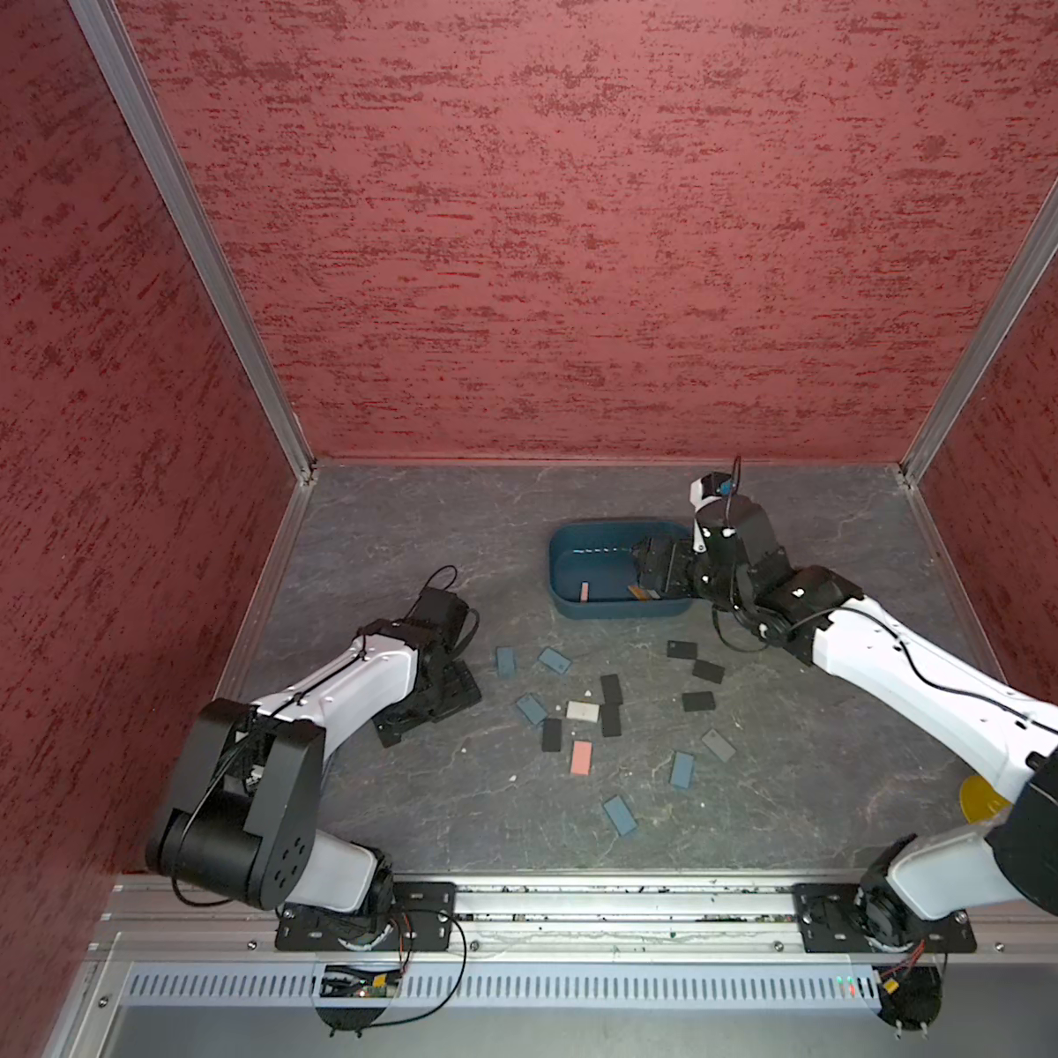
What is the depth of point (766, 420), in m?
1.177
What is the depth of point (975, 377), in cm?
108.0
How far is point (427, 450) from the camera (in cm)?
124.1
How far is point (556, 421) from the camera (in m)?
1.184
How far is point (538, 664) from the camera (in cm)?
96.5
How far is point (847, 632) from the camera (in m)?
0.543
